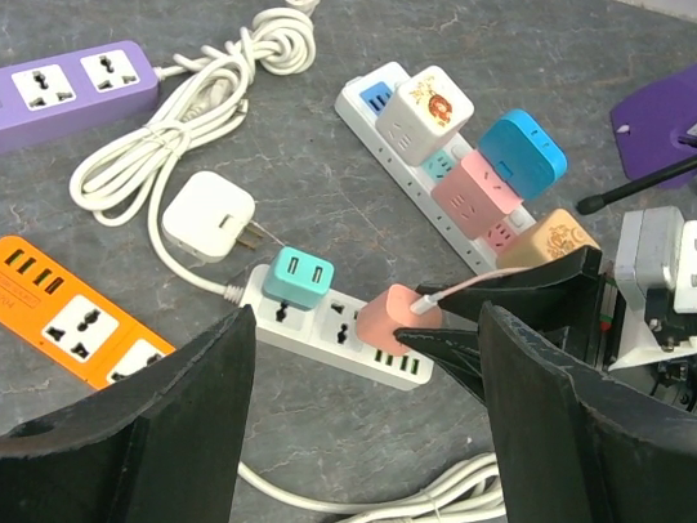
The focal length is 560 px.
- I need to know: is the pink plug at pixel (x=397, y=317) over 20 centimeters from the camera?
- Yes.
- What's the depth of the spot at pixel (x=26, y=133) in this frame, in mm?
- 416 millimeters.
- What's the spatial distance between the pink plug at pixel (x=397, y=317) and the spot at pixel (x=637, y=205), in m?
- 0.429 meters.
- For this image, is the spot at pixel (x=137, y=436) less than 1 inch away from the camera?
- No.
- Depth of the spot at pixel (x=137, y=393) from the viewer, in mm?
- 91 millimeters.
